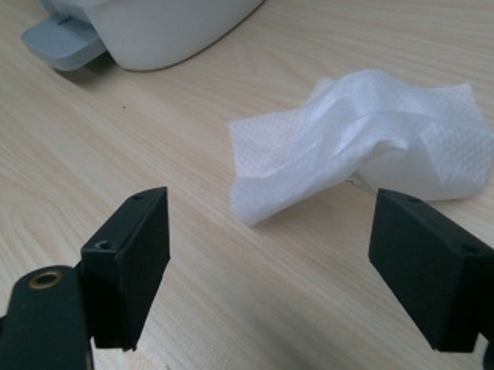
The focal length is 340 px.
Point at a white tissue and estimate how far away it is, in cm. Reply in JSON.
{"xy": [382, 133], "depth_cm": 11.9}
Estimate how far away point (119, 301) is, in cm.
6.3
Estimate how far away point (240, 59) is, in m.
0.239
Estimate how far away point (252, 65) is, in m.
0.232
